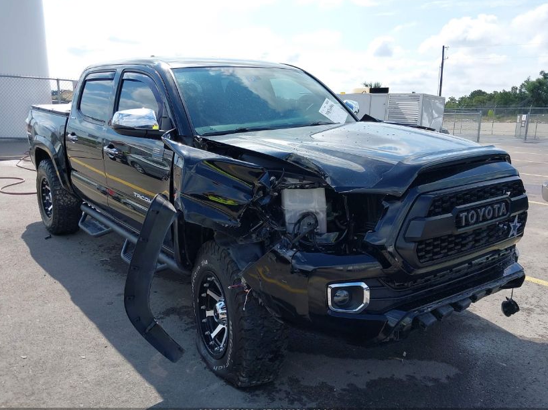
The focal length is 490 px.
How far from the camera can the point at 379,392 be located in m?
3.03

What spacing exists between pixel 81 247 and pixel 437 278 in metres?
4.44

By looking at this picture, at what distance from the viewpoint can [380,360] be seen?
341 centimetres

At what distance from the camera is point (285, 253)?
2.55m

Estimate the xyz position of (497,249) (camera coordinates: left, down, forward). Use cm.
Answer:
(-135, 27, 298)

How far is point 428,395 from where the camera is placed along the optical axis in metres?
3.00

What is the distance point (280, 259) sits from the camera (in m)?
2.55

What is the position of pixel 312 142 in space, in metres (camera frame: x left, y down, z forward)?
(-0.24, -0.40, 3.12)

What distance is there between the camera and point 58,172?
18.4 ft

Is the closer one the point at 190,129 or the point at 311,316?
the point at 311,316

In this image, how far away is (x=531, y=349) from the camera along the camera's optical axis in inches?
139

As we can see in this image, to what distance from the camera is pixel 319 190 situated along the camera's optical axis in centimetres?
266

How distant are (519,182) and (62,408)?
306cm

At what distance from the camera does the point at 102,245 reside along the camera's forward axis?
5931 mm

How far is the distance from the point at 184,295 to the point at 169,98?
183cm

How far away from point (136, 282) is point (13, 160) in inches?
460

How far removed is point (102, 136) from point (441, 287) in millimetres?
3233

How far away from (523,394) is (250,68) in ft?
10.3

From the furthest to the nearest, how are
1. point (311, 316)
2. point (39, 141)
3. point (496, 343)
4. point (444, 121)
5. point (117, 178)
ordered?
1. point (444, 121)
2. point (39, 141)
3. point (117, 178)
4. point (496, 343)
5. point (311, 316)

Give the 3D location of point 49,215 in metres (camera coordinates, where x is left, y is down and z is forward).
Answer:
(2.84, 0.13, 6.26)

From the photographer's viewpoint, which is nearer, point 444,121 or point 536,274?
point 536,274

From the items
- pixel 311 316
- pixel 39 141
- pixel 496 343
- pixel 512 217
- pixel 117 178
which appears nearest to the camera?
pixel 311 316
